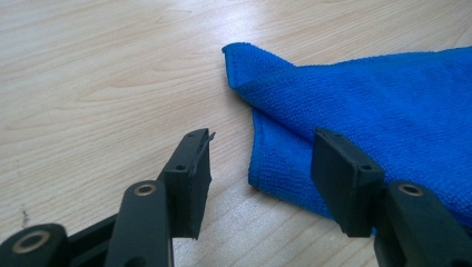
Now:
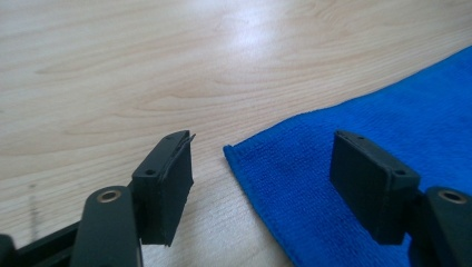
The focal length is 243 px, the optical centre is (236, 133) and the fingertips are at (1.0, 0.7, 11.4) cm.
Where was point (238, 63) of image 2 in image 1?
[178, 51]
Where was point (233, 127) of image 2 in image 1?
[168, 110]
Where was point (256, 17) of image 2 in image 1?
[199, 6]
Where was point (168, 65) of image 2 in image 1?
[110, 58]
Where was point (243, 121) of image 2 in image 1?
[178, 104]
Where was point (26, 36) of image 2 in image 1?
out of view
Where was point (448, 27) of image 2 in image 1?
[386, 0]
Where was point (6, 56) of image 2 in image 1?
out of view
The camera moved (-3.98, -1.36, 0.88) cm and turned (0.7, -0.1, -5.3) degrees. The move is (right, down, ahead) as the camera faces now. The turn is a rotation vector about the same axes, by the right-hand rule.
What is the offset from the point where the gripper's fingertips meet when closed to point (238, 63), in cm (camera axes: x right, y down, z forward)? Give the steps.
Same point in image 1: (178, 51)
Lens distortion: small
Corrected for the turn = (178, 51) rotated by (-0.7, 0.1, 5.3) degrees = (186, 49)
Parallax in x = 186 - 238 = -52 px
Pixels from centre = 186 - 236 = -50 px
Depth = (focal length * move right - pixels from centre * move ahead) / parallax = (243 * (-3.98) - (-50) * 0.88) / (-52) = (-967.14 - (-44)) / (-52) = -923.14 / (-52) = 17.8 cm
Right of the camera = (x - centre x) * depth / focal length = (238 - 236) * 17.8 / 243 = 0.1 cm
Down from the camera = (y - centre y) * depth / focal length = (63 - 133) * 17.8 / 243 = -5.1 cm
Offset = (right, down, depth) - fingertips = (0.1, -5.1, 17.8) - (1.0, 0.7, 11.4) = (-0.9, -5.8, 6.4) cm
Between the fingers? no
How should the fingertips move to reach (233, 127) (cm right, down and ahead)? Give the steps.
Same point in image 1: (168, 110)
Lens distortion: small
Corrected for the turn = (168, 110) rotated by (-0.7, 0.1, 5.3) degrees = (171, 107)
Parallax in x = 171 - 233 = -62 px
Pixels from centre = 171 - 236 = -65 px
Depth = (focal length * move right - pixels from centre * move ahead) / parallax = (243 * (-3.98) - (-65) * 0.88) / (-62) = (-967.14 - (-57.2)) / (-62) = -909.94 / (-62) = 14.7 cm
Right of the camera = (x - centre x) * depth / focal length = (233 - 236) * 14.7 / 243 = -0.2 cm
Down from the camera = (y - centre y) * depth / focal length = (127 - 133) * 14.7 / 243 = -0.4 cm
Offset = (right, down, depth) - fingertips = (-0.2, -0.4, 14.7) - (1.0, 0.7, 11.4) = (-1.2, -1.1, 3.3) cm
Between the fingers? no
